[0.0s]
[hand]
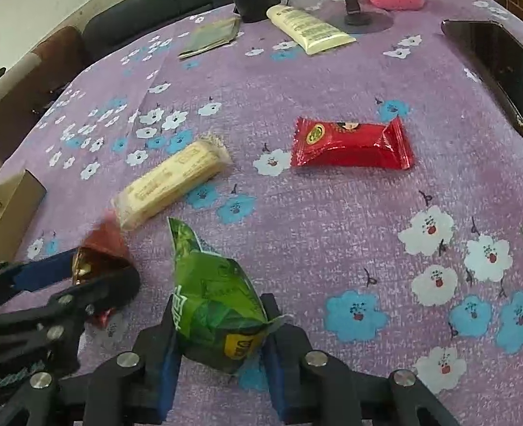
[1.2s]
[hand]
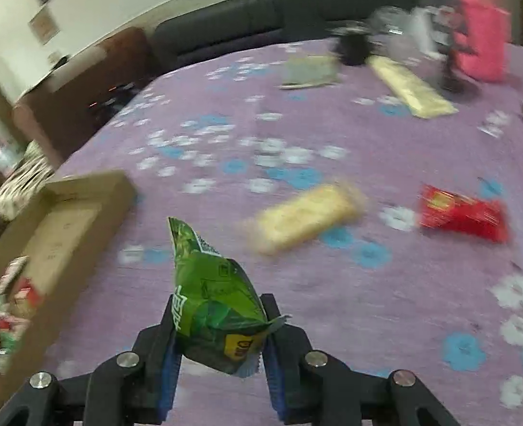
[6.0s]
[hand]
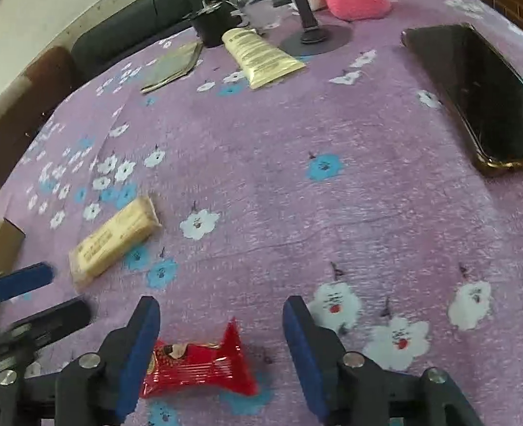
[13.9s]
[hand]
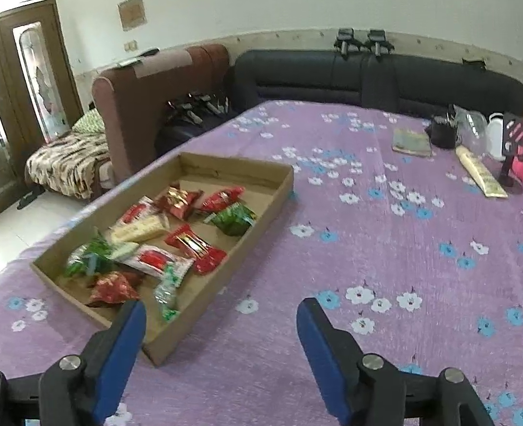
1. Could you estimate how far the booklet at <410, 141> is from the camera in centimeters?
Around 53.4 cm.
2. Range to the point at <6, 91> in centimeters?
The point at <6, 91> sits about 192.0 cm away.
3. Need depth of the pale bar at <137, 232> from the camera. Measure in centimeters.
33.2 cm.
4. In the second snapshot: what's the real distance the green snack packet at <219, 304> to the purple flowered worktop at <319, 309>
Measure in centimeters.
~10.2 cm
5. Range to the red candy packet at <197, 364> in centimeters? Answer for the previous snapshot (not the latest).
It's 11.2 cm away.
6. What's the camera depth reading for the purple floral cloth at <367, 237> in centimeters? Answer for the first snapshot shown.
I'd estimate 13.2 cm.
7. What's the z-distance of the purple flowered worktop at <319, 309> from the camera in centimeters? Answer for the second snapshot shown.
That's 17.0 cm.
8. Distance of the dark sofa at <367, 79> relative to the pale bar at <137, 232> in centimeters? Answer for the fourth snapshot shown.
Roughly 142.8 cm in a straight line.
